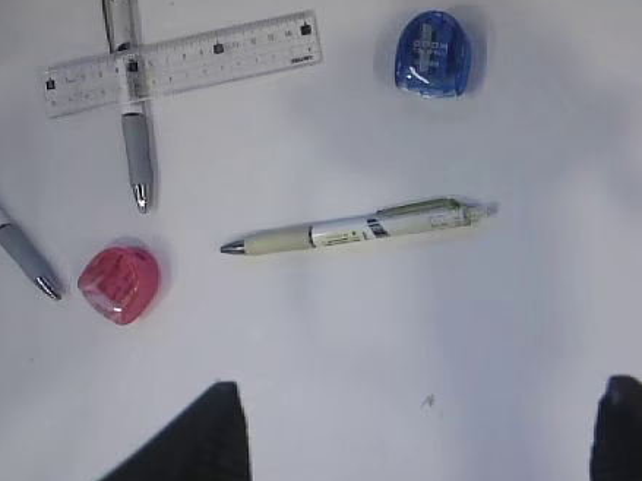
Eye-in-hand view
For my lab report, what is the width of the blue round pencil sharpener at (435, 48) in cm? 3.6 cm
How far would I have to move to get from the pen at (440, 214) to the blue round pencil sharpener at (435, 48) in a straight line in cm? 8.1 cm
